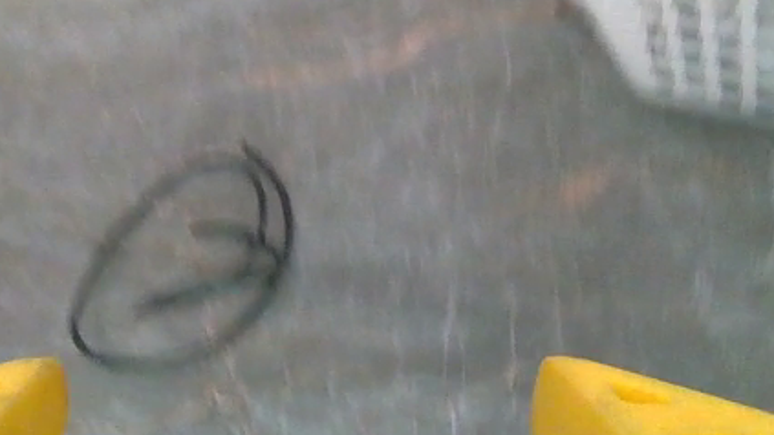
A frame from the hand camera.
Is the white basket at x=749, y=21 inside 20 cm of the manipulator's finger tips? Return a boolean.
true

